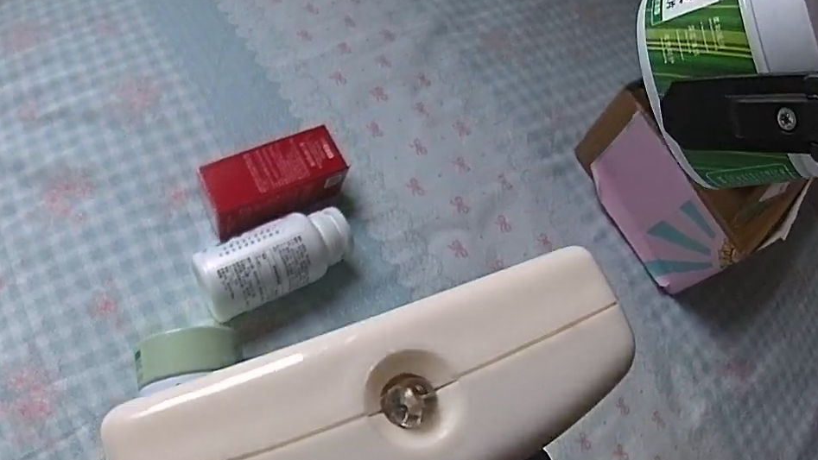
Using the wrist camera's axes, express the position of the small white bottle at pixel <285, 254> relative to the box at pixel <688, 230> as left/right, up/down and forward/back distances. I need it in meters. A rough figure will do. left by 0.32, down by 0.02, back by 0.02
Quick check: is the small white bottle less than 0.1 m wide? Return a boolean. True
